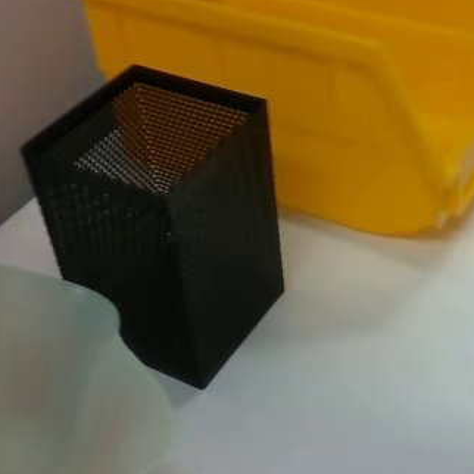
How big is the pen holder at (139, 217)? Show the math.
Physical size ≈ 12.4 cm
Edge pixels: (82, 103), (272, 305)
Size in pixels = √((272 − 82)² + (305 − 103)²) = 277 px
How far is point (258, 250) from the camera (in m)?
0.39
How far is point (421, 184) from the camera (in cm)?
41.1
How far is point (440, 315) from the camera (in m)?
0.41
